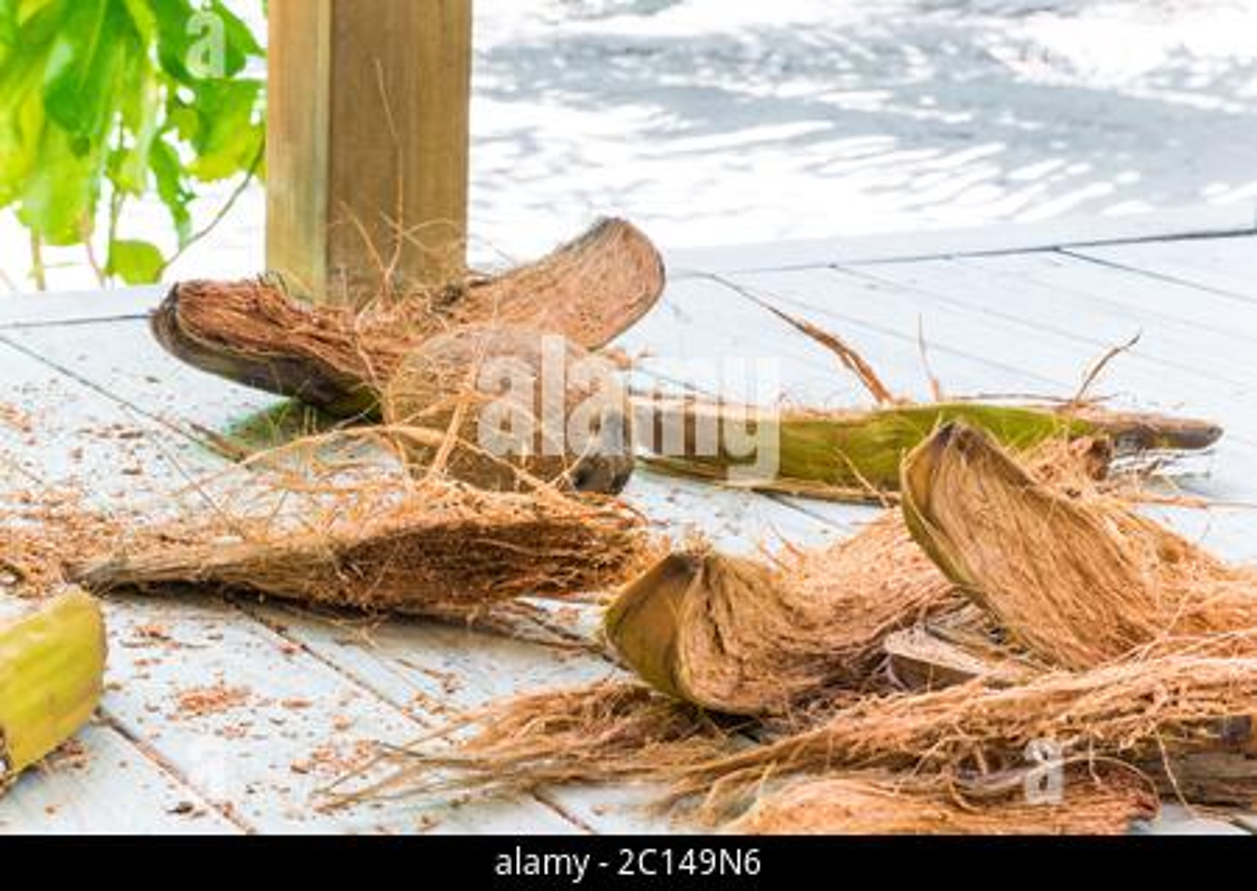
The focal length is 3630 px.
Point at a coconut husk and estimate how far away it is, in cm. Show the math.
Location: (875, 442)
Edges: (646, 448), (1216, 431)
Span in the image = √((1216 − 646)² + (448 − 431)²) = 570 px
True span ≈ 27.9 cm
Distance from the camera = focal length × true span / span in the image = 3630 × 27.9 / 570 = 177.7 cm
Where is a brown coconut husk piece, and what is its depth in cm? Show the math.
Location: (392, 554)
Edges: (68, 571), (649, 543)
Span in the image = √((649 − 68)² + (571 − 543)²) = 582 px
True span ≈ 25.0 cm
Distance from the camera = focal length × true span / span in the image = 3630 × 25.0 / 582 = 155.9 cm
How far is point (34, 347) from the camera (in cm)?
198.2
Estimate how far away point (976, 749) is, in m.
1.397
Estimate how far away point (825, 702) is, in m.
1.468
